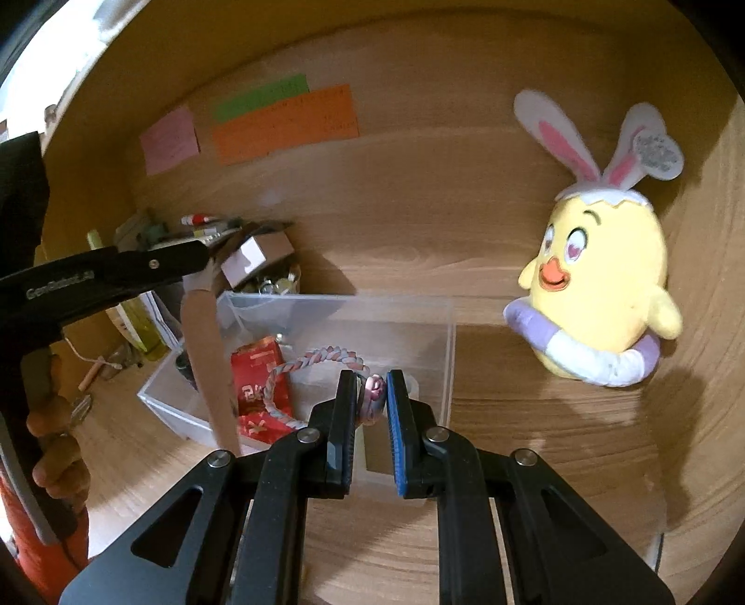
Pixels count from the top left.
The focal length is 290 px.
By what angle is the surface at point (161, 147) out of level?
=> Approximately 89 degrees.
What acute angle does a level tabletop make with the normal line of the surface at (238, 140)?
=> Approximately 0 degrees.
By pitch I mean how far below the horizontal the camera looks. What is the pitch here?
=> Approximately 35 degrees.
